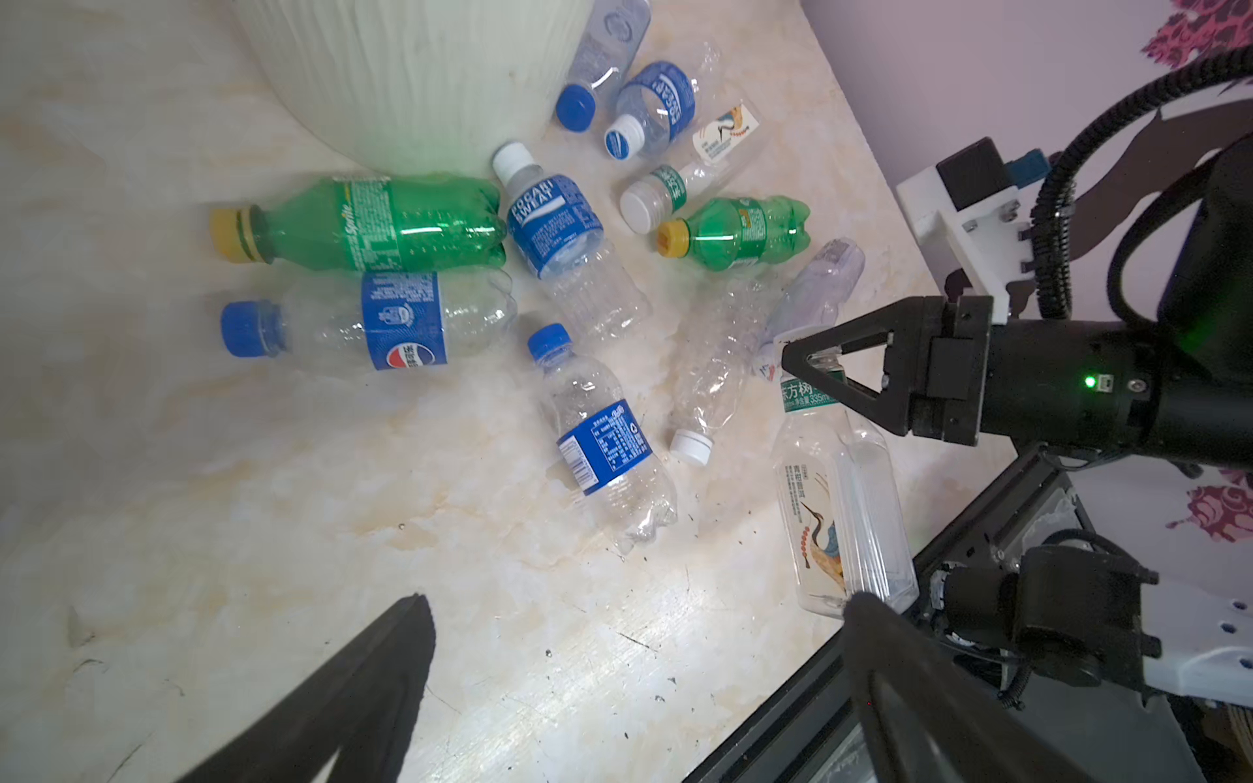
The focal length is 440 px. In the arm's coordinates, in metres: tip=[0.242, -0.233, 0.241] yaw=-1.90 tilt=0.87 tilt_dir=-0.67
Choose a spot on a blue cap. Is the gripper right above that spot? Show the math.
Blue cap: pixel (576, 102)
Where the gripper would land: (500, 565)
Gap right in the picture ≈ 0.025 m
Gap up in the picture ≈ 0.346 m
Picture right, in the arm's axes = (cos(yaw), sin(yaw)) = (cos(-1.90), sin(-1.90)) = (-0.323, -0.946)
Picture up, in the arm's axes = (-sin(yaw), cos(yaw)) = (0.946, -0.323)
Move = gap right × picture right + gap up × picture up = 0.025 × (-0.323, -0.946) + 0.346 × (0.946, -0.323) = (0.319, -0.135) m
New position = tip + move = (0.242, -0.233) + (0.319, -0.135) = (0.561, -0.368) m
Length of the move = √(0.319² + (-0.135)²) = 0.346 m
Lined up (within 0.02 m)? 0.346 ≥ 0.02, so no
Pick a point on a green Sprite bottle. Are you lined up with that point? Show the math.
Green Sprite bottle: pixel (367, 224)
Where the gripper would land: (500, 565)
Gap right in the picture ≈ -0.102 m
Gap up in the picture ≈ 0.183 m
Picture right, in the arm's axes = (cos(yaw), sin(yaw)) = (cos(-1.90), sin(-1.90)) = (-0.323, -0.946)
Picture up, in the arm's axes = (-sin(yaw), cos(yaw)) = (0.946, -0.323)
Move = gap right × picture right + gap up × picture up = -0.102 × (-0.323, -0.946) + 0.183 × (0.946, -0.323) = (0.206, 0.037) m
New position = tip + move = (0.242, -0.233) + (0.206, 0.037) = (0.448, -0.196) m
Length of the move = √(0.206² + 0.037²) = 0.209 m
Lined up (within 0.02 m)? 0.209 ≥ 0.02, so no
